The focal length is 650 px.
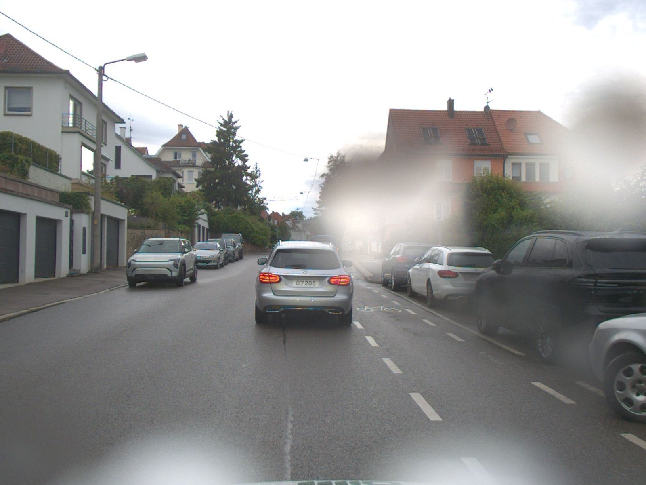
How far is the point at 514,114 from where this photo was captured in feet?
197

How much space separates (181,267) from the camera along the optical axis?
854 inches

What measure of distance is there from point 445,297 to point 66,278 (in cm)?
1451

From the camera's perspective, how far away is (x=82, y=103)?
43.8m

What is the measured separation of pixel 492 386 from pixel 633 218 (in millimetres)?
8975

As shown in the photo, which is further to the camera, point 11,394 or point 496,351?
point 496,351

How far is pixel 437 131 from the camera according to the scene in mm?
57905

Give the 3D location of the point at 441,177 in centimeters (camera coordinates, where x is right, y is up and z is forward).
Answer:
(1004, 525, 5536)

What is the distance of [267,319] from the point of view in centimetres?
1115

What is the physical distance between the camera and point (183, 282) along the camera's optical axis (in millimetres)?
21850

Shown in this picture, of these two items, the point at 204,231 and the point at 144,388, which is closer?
the point at 144,388

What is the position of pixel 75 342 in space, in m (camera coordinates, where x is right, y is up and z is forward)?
(-3.82, -1.47, 10.02)

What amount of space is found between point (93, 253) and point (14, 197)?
25.1 feet

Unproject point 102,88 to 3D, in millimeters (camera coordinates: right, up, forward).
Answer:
(-9084, 6053, 26765)

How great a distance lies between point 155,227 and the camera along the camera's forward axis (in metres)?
40.5

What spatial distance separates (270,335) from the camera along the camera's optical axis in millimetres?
10445

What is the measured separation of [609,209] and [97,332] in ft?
37.9

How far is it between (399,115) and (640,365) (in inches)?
2163

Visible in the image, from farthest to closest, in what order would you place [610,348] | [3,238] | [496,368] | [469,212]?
[469,212] → [3,238] → [496,368] → [610,348]

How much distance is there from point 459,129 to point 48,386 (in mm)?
54445

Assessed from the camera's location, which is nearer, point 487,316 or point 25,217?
point 487,316

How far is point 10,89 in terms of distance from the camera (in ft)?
132

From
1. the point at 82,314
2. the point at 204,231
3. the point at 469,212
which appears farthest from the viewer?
the point at 204,231
